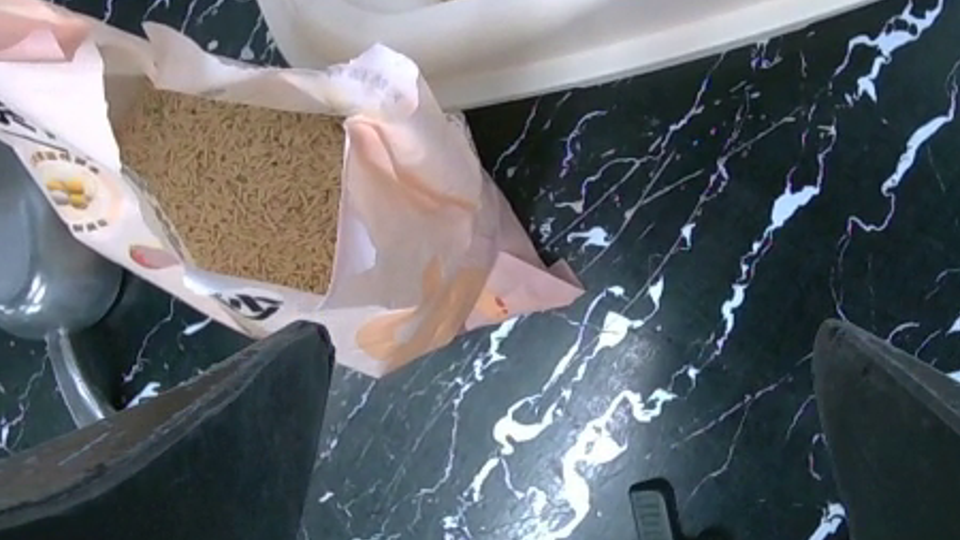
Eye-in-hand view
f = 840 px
Query: The bag at (436, 259) is to the right of the end effector, true?
Result: Nope.
Query: Quick check: fingertips to the bag at (436, 259), along the approach axis, how far? (Unit: cm)
Result: 9.3 cm.
Query: In which lateral direction, left or right, does the scoop at (33, 280) sit relative to the gripper?
Result: Left.
Query: gripper pushed 40 cm where it points... still short of the scoop at (33, 280)?
Result: Nope.
